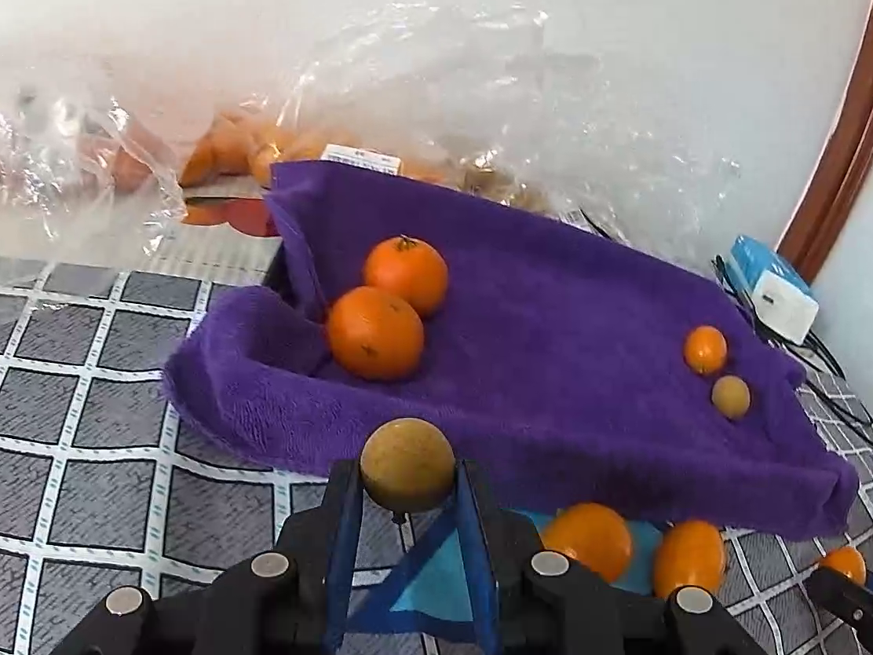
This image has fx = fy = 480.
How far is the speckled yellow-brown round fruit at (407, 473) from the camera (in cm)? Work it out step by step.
True size ≈ 2.3 cm
Opposite edges: (405, 419), (410, 512)
Size in the image = √((410 − 405)² + (512 − 419)²) = 93 px
Distance from the camera = focal length × true size ÷ size in the image = 480 × 2.3 ÷ 93 = 11.9 cm
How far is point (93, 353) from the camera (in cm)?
17.0
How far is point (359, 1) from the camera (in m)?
0.334
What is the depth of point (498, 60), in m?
0.352
